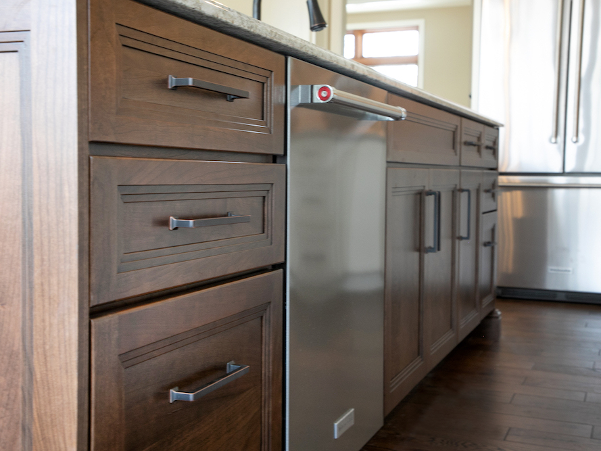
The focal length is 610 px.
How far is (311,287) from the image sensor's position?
120 cm

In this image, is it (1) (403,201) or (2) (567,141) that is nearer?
(1) (403,201)

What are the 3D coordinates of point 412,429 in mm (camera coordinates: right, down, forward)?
(313, 573, 1732)

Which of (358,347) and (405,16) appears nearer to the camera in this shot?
(358,347)

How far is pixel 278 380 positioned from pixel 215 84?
0.54 meters

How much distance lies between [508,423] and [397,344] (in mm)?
430

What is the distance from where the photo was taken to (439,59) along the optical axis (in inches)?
277

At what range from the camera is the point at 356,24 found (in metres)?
7.32

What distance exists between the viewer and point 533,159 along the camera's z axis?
3.60 metres

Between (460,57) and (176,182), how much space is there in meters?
6.69

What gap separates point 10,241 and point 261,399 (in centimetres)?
52

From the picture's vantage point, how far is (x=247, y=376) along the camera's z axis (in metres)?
1.00

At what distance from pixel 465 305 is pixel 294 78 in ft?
5.13

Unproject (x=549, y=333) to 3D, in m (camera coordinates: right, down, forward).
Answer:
(1.15, 0.50, 2.87)

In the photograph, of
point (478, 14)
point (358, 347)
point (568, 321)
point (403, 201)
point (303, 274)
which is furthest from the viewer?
point (478, 14)

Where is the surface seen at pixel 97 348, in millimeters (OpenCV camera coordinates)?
(-235, 142, 705)

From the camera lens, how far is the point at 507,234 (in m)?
3.69

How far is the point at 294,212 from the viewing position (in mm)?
1122

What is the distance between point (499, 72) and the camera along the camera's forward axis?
3653 mm

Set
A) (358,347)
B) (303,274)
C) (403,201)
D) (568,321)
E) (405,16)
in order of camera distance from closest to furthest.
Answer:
(303,274), (358,347), (403,201), (568,321), (405,16)

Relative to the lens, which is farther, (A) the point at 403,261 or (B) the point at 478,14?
(B) the point at 478,14

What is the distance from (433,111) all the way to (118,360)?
148 centimetres

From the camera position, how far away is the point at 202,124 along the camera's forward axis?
87 centimetres
